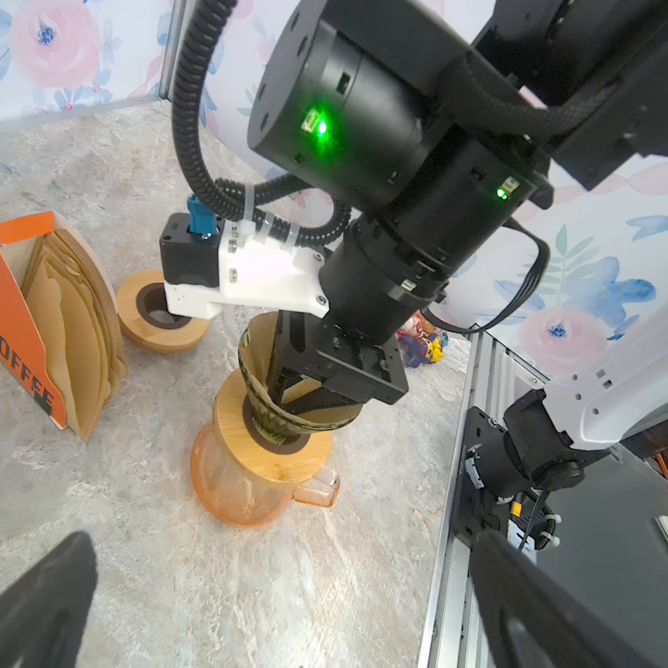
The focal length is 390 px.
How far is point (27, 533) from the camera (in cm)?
28.8
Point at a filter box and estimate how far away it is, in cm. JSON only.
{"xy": [10, 306], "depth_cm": 29.7}
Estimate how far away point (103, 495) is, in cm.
32.3
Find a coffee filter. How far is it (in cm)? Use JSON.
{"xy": [260, 343], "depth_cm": 27.0}
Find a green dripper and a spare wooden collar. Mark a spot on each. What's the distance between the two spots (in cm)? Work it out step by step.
Green dripper: pixel (274, 418), depth ≈ 26.9 cm
Spare wooden collar: pixel (149, 337), depth ≈ 39.6 cm
Difference across the image ≈ 14.0 cm
Depth difference = 39.6 - 26.9 = 12.7 cm
Distance = sqrt(difference across the image^2 + depth difference^2) = sqrt(14.0^2 + 12.7^2) = 18.9 cm
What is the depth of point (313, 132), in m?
0.142
